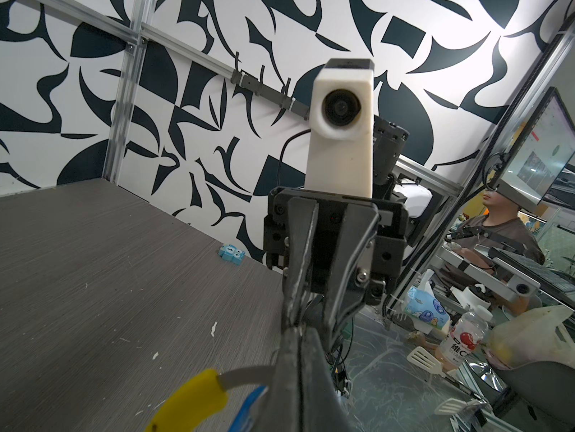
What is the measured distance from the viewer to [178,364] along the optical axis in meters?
0.42

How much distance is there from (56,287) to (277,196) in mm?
504

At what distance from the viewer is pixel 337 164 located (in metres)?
0.16

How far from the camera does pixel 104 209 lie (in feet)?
2.22

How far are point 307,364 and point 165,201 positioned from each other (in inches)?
35.14

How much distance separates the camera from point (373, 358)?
613 mm

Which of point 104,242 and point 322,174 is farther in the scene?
point 104,242

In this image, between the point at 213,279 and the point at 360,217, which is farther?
the point at 213,279

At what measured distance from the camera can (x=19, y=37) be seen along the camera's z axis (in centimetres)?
50.4

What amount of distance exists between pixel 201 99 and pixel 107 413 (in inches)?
27.51

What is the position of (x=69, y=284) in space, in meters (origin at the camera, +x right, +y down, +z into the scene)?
(-0.396, 0.115, 0.464)

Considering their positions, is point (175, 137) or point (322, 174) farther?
point (175, 137)

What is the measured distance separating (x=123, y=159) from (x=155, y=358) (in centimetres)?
67.3

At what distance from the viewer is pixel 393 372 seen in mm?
600

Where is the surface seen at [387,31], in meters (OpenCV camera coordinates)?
(0.259, -0.445, 0.593)

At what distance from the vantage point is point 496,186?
502mm

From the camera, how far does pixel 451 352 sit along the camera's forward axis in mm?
679
